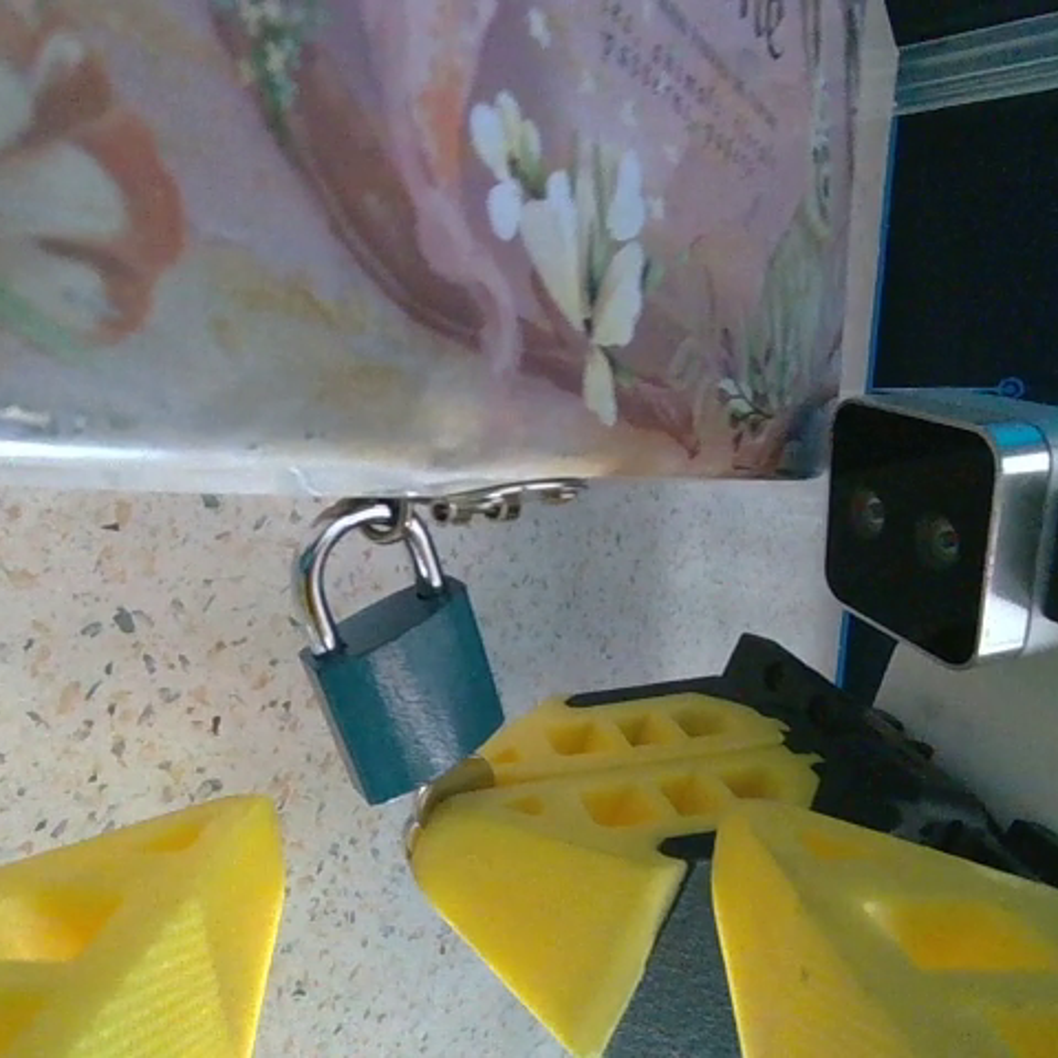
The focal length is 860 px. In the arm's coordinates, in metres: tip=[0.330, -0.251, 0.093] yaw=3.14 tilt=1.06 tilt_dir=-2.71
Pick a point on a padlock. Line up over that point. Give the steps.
Padlock: at (404, 677)
Where the gripper would land: (68, 716)
Offset right in the image ~ 0.012 m
Offset up in the image ~ 0.012 m
Image right, in the arm's axes = (cos(yaw), sin(yaw)) = (cos(3.14), sin(3.14)) = (-1.000, 0.002)
Image up, in the arm's axes = (-sin(yaw), cos(yaw)) = (-0.002, -1.000)
Move = offset right * image right + offset up * image up = 0.012 * (-1.000, 0.002) + 0.012 * (-0.002, -1.000) = (-0.012, -0.012) m
New position = tip + move = (0.330, -0.251) + (-0.012, -0.012) = (0.318, -0.263) m
Distance to move = sqrt((-0.012)**2 + (-0.012)**2) = 0.017 m
Lined up to begin with (within 0.02 m)? 0.017 < 0.02, so yes
